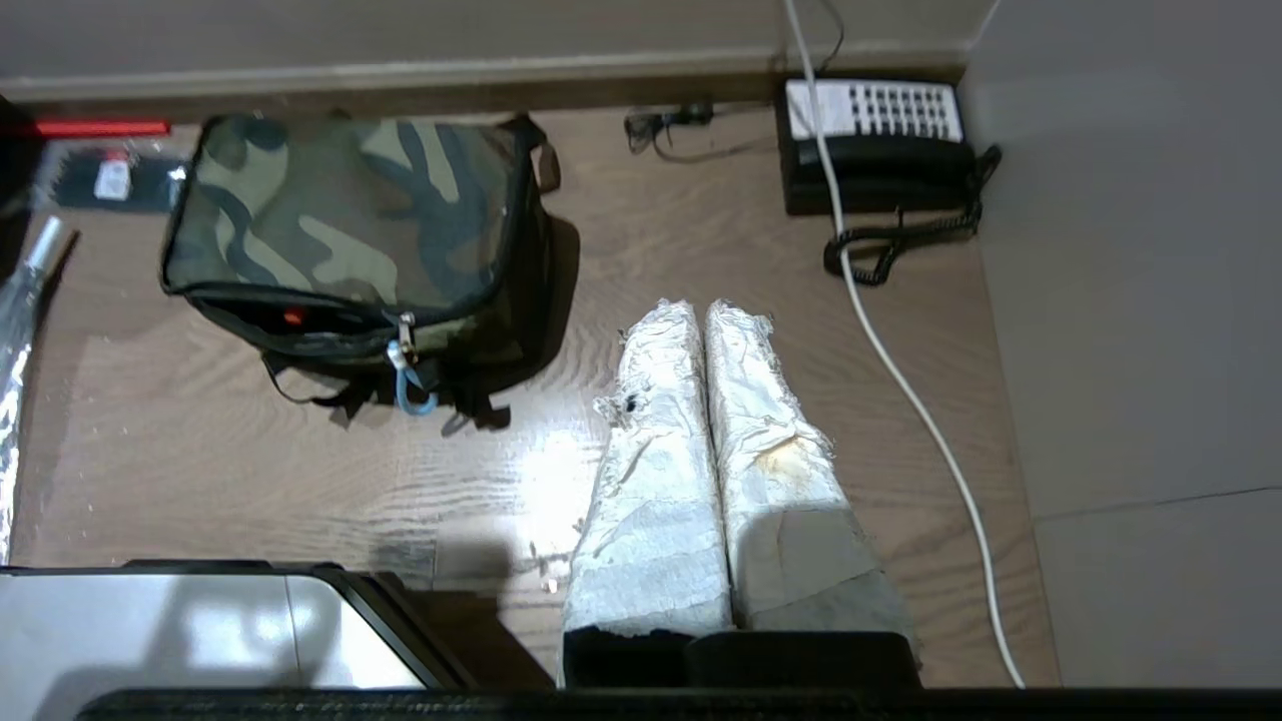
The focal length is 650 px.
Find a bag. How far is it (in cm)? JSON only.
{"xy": [358, 246], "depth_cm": 57.3}
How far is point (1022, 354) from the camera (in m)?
0.656
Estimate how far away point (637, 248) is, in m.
0.755
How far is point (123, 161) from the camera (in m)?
0.802
